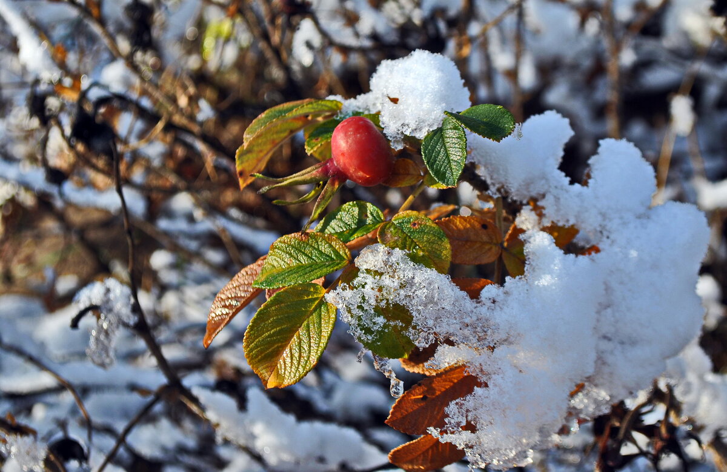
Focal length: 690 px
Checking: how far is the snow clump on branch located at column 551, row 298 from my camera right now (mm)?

Roughly 231 millimetres.

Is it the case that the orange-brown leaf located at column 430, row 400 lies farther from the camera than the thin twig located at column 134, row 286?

No.

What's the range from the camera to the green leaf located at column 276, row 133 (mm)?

Roughly 244 millimetres.

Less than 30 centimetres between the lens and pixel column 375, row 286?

Yes.

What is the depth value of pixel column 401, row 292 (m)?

Roughly 0.210 metres.

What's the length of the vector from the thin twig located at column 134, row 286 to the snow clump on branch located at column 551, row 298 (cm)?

Roughly 19.0 centimetres.

